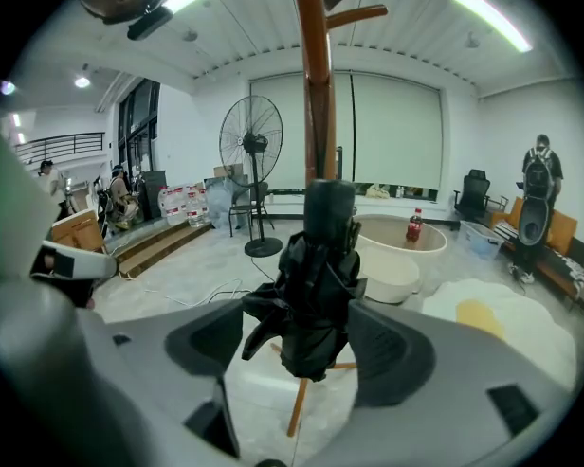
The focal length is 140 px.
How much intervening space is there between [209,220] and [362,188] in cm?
272.6

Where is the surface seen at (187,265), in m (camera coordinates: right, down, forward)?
(-1.047, 0.324, 1.233)

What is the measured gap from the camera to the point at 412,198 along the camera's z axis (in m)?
2.273

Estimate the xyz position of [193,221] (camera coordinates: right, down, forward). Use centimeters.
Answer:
(-153.7, -18.9, 198.6)

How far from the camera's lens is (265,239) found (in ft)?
5.377

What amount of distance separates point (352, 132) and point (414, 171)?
4.311 feet

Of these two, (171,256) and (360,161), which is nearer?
(171,256)

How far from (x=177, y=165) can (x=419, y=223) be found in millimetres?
3951

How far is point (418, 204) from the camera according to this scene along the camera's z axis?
1990mm

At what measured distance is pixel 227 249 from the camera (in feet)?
5.041

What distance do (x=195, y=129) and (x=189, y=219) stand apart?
1.861 m

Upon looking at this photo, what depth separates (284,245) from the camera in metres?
1.583

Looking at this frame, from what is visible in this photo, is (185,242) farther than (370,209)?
No

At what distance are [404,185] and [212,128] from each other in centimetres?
362.3

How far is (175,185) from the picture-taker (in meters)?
2.683

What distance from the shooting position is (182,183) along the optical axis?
8.624ft

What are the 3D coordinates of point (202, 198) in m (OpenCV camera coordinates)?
(-1.468, -0.570, 2.089)

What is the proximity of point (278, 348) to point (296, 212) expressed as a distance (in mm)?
2072

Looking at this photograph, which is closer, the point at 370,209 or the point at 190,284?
the point at 190,284

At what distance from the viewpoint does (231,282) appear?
1.030 m

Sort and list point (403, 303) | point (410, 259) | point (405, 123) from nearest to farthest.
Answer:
point (410, 259) → point (403, 303) → point (405, 123)

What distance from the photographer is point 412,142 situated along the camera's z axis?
5.718 ft

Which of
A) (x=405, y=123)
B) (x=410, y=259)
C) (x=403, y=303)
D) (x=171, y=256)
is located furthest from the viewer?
(x=405, y=123)
